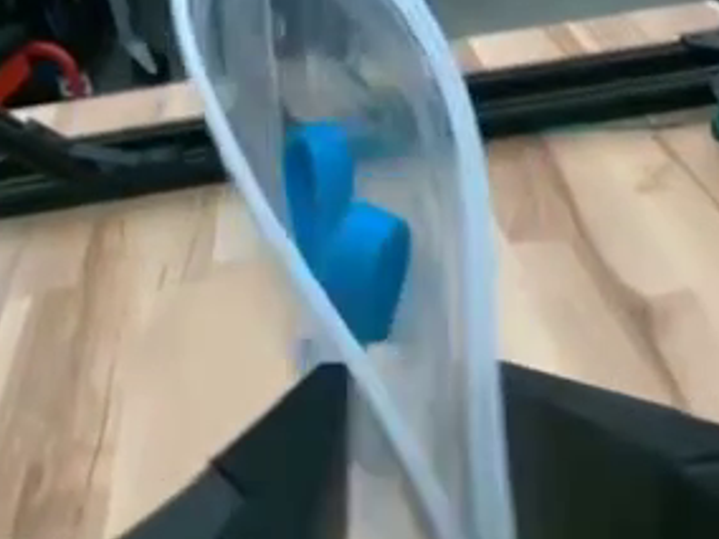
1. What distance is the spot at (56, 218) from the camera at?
56.9 cm.
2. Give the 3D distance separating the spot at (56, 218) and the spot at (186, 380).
21.1 cm.
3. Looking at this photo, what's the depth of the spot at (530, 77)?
61.4 cm.
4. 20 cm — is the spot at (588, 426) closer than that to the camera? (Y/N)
Y.
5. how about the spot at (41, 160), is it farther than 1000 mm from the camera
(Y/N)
N.
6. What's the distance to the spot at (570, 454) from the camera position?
7.9 cm.
